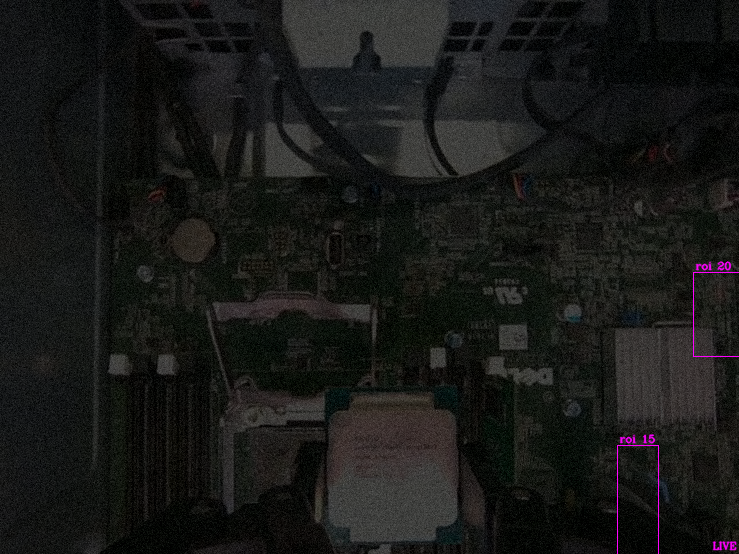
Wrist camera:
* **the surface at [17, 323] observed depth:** 15.8 cm
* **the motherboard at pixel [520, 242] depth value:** 20.8 cm
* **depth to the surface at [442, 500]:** 15.0 cm
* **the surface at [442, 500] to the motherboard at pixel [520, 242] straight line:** 11.6 cm
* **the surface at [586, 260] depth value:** 21.1 cm
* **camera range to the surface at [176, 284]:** 21.1 cm
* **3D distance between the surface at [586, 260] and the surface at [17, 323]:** 23.1 cm
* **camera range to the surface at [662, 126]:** 20.0 cm
